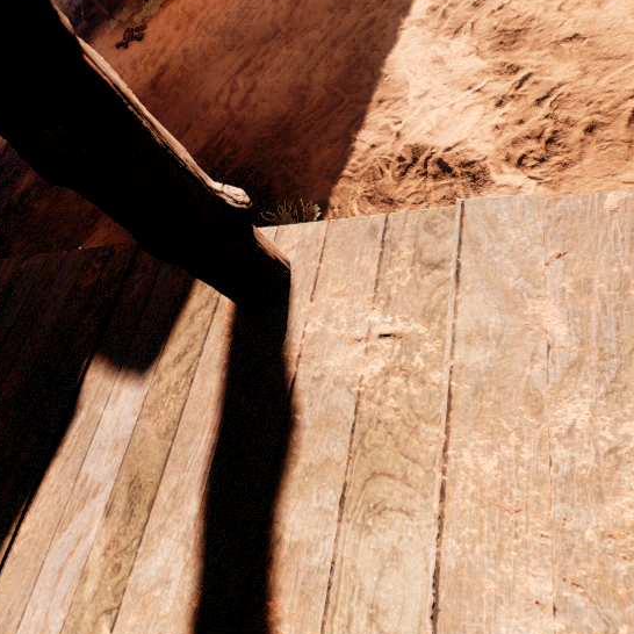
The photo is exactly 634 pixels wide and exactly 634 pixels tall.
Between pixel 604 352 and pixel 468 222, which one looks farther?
pixel 468 222

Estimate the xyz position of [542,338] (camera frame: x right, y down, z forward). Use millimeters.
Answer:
(617, 55, 1055)

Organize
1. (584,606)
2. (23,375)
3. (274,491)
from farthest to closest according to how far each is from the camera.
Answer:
(23,375) → (274,491) → (584,606)

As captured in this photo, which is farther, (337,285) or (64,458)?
(64,458)

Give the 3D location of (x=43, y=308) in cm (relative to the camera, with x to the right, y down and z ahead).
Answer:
(-177, -6, 232)

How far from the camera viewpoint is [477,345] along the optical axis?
1106mm

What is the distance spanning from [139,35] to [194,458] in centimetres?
840

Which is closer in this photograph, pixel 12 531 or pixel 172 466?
pixel 172 466

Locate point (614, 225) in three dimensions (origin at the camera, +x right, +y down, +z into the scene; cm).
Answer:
(85, -26, 109)

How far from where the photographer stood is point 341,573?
3.42 ft

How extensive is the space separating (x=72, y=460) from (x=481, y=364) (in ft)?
5.79

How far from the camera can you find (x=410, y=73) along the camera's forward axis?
3.07 meters

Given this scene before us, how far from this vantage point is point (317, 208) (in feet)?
9.65

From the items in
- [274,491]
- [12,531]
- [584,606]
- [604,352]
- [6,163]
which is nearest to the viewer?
[584,606]

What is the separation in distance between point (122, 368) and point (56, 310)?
87cm

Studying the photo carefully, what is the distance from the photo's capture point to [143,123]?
87cm

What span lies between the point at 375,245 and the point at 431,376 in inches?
20.9

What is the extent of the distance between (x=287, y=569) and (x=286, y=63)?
462 centimetres

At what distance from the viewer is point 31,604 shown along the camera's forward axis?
1466 millimetres

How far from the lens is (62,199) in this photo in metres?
5.35

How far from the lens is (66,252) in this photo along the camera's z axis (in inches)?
97.5

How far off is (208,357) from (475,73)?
2.86m

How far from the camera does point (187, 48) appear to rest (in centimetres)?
549
